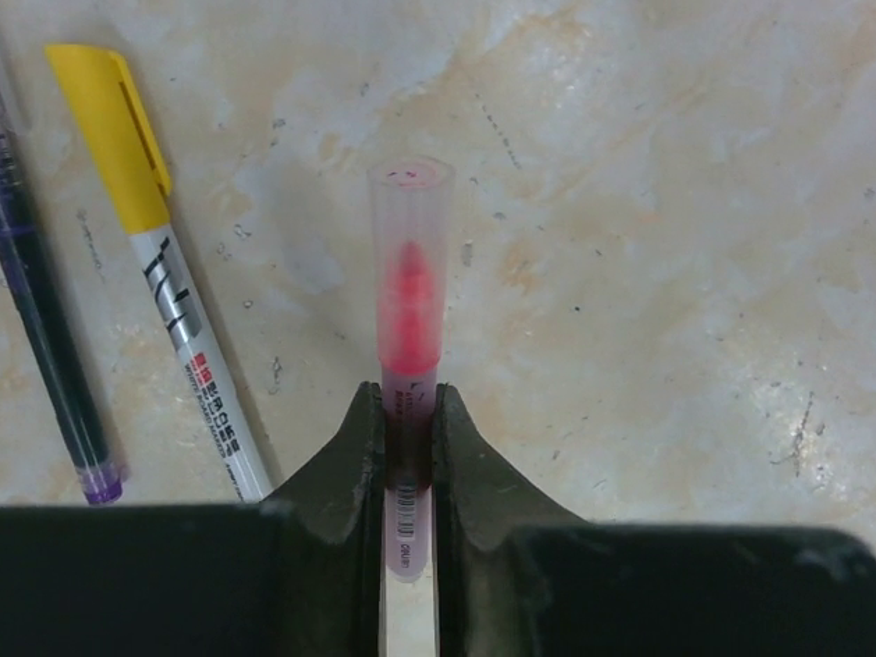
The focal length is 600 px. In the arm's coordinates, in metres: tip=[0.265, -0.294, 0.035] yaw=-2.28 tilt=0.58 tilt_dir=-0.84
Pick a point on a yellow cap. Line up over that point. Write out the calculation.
Yellow cap: pixel (89, 68)
Spot straight below the gripper: (413, 401)
Offset right in the picture ≈ -0.070 m
Offset up in the picture ≈ 0.077 m
Picture right, in the arm's axes = (cos(yaw), sin(yaw)) = (cos(-2.28), sin(-2.28)) = (-0.651, -0.759)
Picture up, in the arm's axes = (-sin(yaw), cos(yaw)) = (0.759, -0.651)
Move = offset right × picture right + offset up × picture up = -0.070 × (-0.651, -0.759) + 0.077 × (0.759, -0.651) = (0.104, 0.003) m
New position = tip + move = (0.265, -0.294) + (0.104, 0.003) = (0.369, -0.291) m
Distance to move = √(0.104² + 0.003²) = 0.104 m
Lined up before the move (within 0.02 m)? 0.104 ≥ 0.02, so no
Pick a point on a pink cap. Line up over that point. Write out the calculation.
Pink cap: pixel (401, 254)
Spot straight below the gripper: (413, 401)
Offset right in the picture ≈ -0.005 m
Offset up in the picture ≈ 0.042 m
Picture right, in the arm's axes = (cos(yaw), sin(yaw)) = (cos(-2.28), sin(-2.28)) = (-0.651, -0.759)
Picture up, in the arm's axes = (-sin(yaw), cos(yaw)) = (0.759, -0.651)
Move = offset right × picture right + offset up × picture up = -0.005 × (-0.651, -0.759) + 0.042 × (0.759, -0.651) = (0.035, -0.024) m
New position = tip + move = (0.265, -0.294) + (0.035, -0.024) = (0.300, -0.318) m
Distance to move = √(0.035² + (-0.024)²) = 0.042 m
Lined up before the move (within 0.02 m)? 0.042 ≥ 0.02, so no
